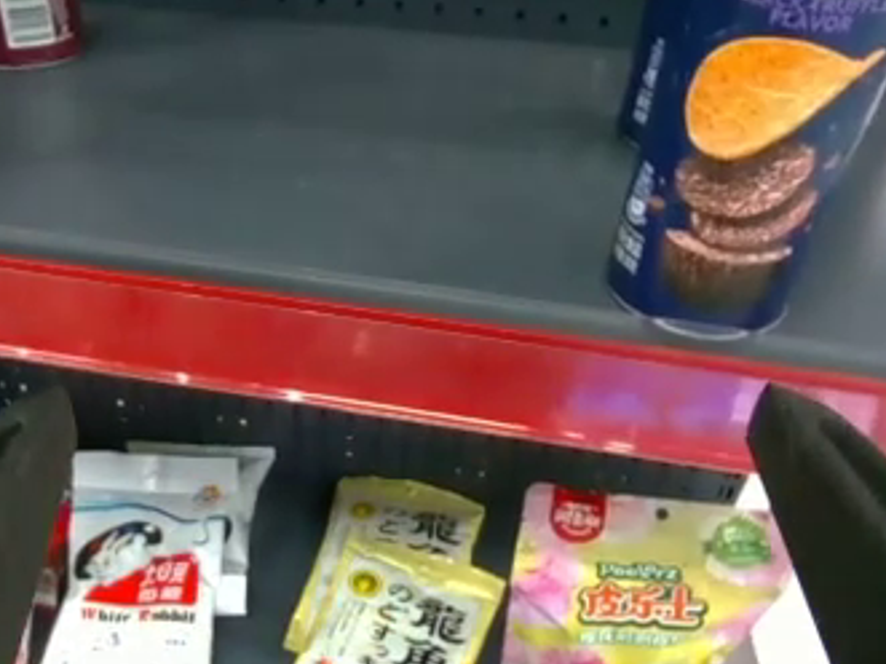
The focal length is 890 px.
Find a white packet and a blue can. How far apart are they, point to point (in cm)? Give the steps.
White packet: at (124, 659), depth ≈ 67.7 cm
Blue can: at (774, 41), depth ≈ 24.6 cm
Gap in the image plane ≈ 39.8 cm
Depth gap = 67.7 - 24.6 = 43.1 cm
Distance = √(gap in the image plane² + depth gap²) = √(39.8² + 43.1²) = 58.7 cm
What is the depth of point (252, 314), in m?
0.334
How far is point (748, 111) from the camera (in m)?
0.260
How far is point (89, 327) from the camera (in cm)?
34.8
